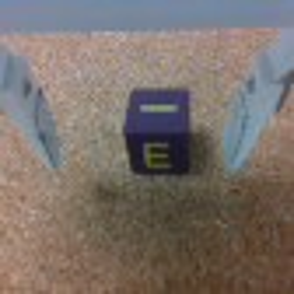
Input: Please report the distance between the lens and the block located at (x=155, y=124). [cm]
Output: That's 19.5cm.
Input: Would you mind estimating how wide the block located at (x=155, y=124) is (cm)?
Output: 3.3cm wide.
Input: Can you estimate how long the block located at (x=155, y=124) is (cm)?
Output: Maybe 4.8cm.
